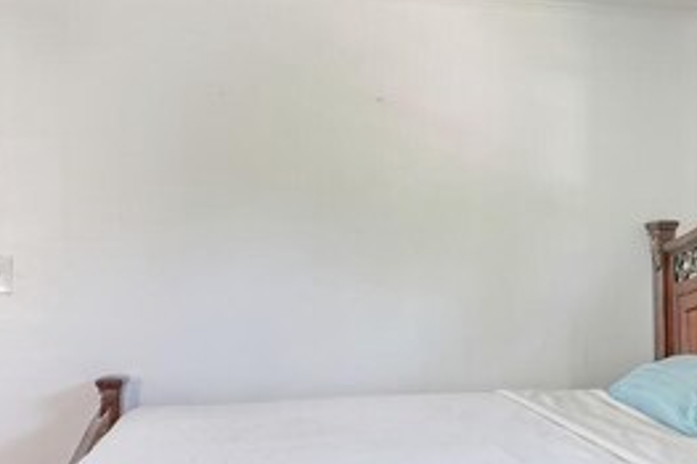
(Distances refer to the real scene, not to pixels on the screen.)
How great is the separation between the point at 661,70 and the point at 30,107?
2.50 meters

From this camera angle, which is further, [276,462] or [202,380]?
[202,380]

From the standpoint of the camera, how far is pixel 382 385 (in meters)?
2.69

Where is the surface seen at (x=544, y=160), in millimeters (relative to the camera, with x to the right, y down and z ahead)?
(821, -282, 2845)

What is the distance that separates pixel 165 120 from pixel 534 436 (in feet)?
5.80

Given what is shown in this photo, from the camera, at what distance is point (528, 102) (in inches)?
113

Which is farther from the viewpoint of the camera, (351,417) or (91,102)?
(91,102)

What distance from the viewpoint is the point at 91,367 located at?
2578 mm

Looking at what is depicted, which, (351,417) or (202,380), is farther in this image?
(202,380)

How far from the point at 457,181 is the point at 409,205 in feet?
0.72

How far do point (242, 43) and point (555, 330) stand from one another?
1.68m

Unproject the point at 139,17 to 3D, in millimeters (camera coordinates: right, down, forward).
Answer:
(-755, -770, 2720)

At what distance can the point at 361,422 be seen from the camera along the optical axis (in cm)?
199

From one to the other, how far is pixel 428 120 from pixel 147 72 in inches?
42.3

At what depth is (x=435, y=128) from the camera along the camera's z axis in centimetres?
281

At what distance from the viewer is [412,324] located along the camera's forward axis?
2.72 m

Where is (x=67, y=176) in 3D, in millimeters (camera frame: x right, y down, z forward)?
(-1009, -184, 2641)

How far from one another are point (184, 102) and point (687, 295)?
6.66 feet

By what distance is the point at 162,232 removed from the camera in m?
2.66

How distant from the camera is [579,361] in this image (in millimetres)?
2788

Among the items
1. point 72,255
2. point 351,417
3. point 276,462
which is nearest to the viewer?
point 276,462

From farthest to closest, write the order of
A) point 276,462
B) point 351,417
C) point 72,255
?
1. point 72,255
2. point 351,417
3. point 276,462

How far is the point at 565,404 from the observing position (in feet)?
7.23
